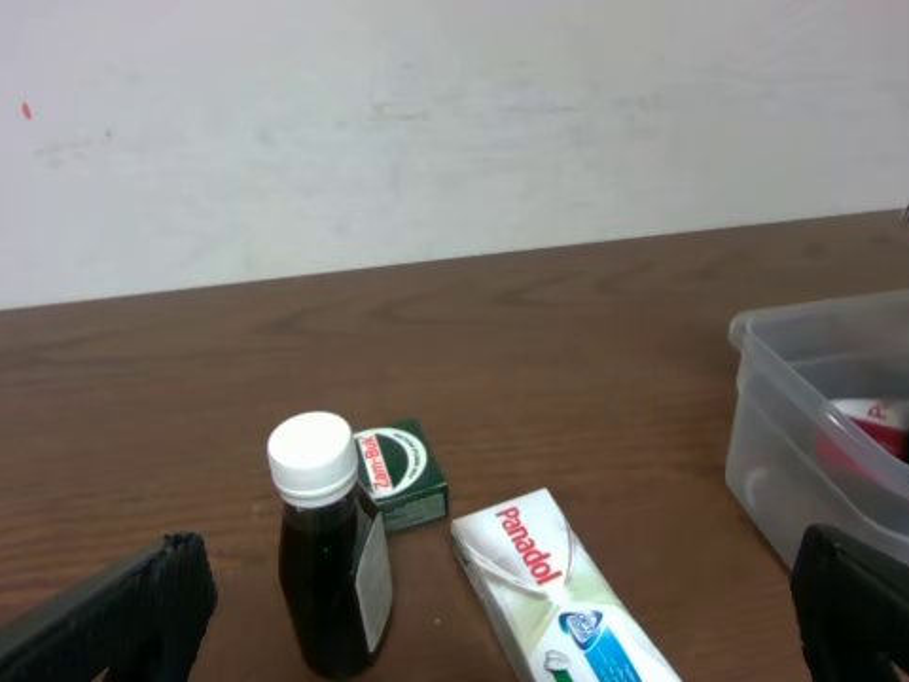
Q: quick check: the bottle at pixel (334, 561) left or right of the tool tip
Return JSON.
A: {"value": "left"}
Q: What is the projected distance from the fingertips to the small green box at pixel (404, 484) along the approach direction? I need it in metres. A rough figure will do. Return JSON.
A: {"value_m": 0.18}
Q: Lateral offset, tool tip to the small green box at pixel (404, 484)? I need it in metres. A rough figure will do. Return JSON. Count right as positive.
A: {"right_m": -0.04}
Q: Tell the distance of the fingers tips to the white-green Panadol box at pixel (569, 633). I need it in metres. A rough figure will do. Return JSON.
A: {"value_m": 0.16}
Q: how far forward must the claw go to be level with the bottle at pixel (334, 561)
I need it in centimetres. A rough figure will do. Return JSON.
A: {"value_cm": 9}
